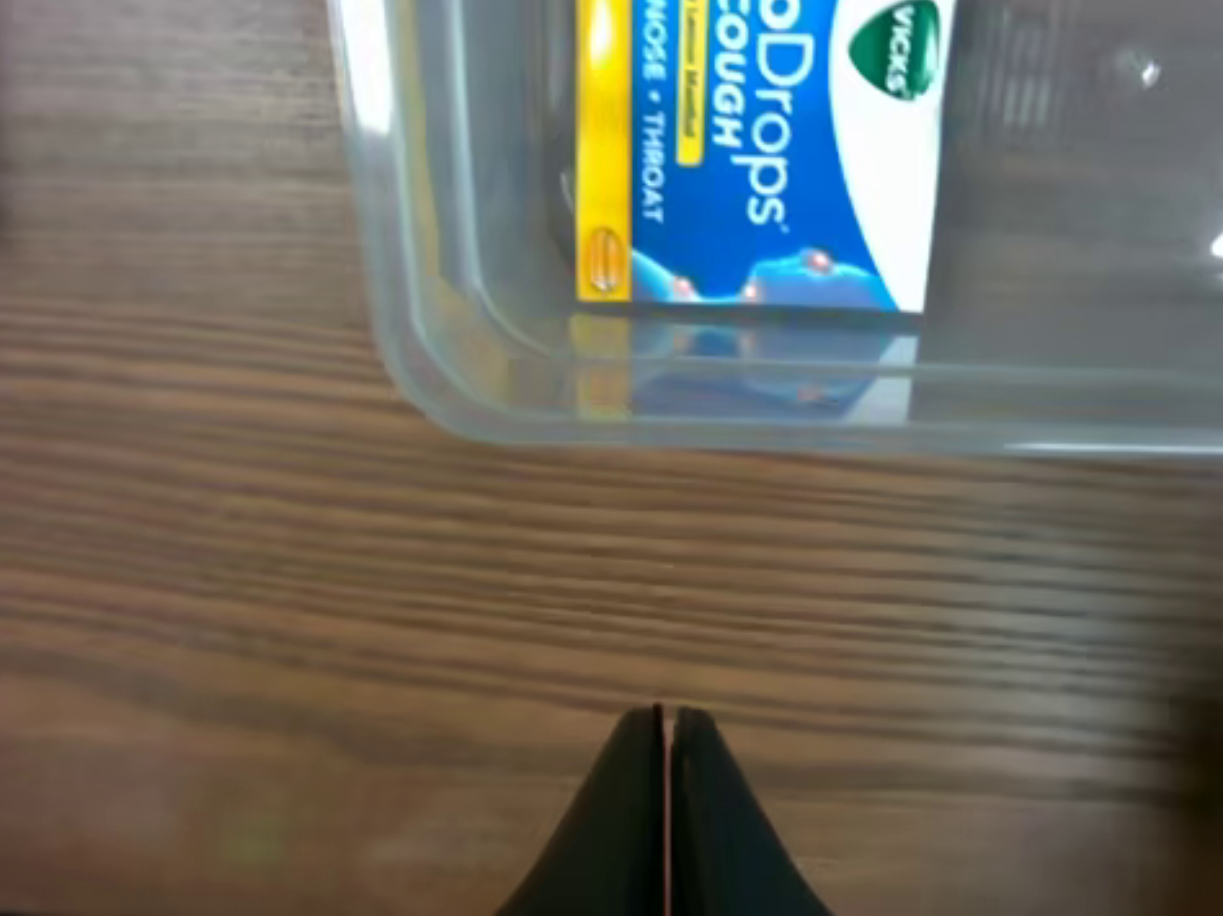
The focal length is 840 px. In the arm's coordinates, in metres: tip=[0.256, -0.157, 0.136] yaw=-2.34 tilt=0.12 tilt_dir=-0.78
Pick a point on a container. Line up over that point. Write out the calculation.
Container: pixel (1216, 236)
Going straight down, the gripper lands at: (673, 398)
Offset right in the image ~ 0.144 m
Offset up in the image ~ 0.047 m
Image right, in the arm's axes = (cos(yaw), sin(yaw)) = (cos(-2.34), sin(-2.34)) = (-0.696, -0.718)
Image up, in the arm's axes = (-sin(yaw), cos(yaw)) = (0.718, -0.696)
Move = offset right * image right + offset up * image up = 0.144 * (-0.696, -0.718) + 0.047 * (0.718, -0.696) = (-0.066, -0.136) m
New position = tip + move = (0.256, -0.157) + (-0.066, -0.136) = (0.190, -0.293) m
Distance to move = sqrt((-0.066)**2 + (-0.136)**2) = 0.151 m
Lined up to begin with (within 0.02 m)? 0.151 >= 0.02, so no
